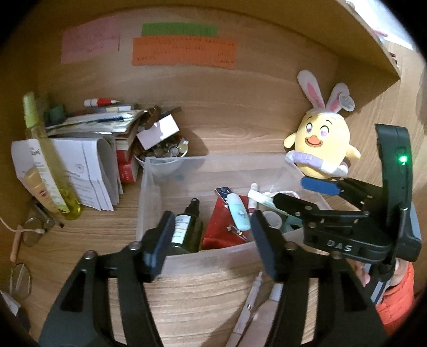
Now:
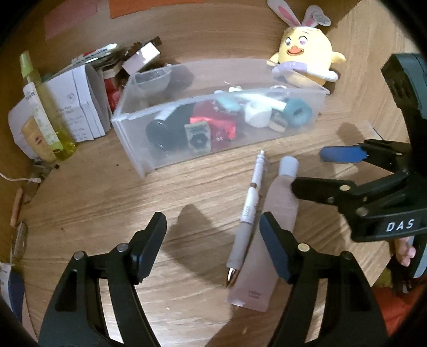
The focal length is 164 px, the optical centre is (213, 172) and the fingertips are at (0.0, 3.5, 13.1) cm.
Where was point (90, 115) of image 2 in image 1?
[99, 191]
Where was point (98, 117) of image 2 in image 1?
[108, 194]
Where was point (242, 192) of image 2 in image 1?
[238, 307]
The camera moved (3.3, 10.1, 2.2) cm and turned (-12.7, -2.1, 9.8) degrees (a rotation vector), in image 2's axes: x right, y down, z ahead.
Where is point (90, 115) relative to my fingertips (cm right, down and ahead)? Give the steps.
Match in image 1: (99, 191)
Lens distortion: too large to triangulate
Depth by eye: about 19.4 cm
Right of the camera: about -19.5 cm
Down from the camera: about -9.0 cm
From the fingertips = (right, down, depth) - fingertips = (-19.5, -9.0, 19.4) - (0.0, 3.5, 13.1) = (-19.5, -12.5, 6.3) cm
Would closing now pinch that exact spot? no
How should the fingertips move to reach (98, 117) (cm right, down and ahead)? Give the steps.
Match in image 1: (108, 194)
Lens distortion: too large to triangulate
Depth by eye: about 20.3 cm
Right of the camera: about -18.2 cm
Down from the camera: about -8.8 cm
From the fingertips = (right, down, depth) - fingertips = (-18.2, -8.8, 20.3) - (0.0, 3.5, 13.1) = (-18.2, -12.3, 7.2) cm
Would closing now pinch that exact spot? no
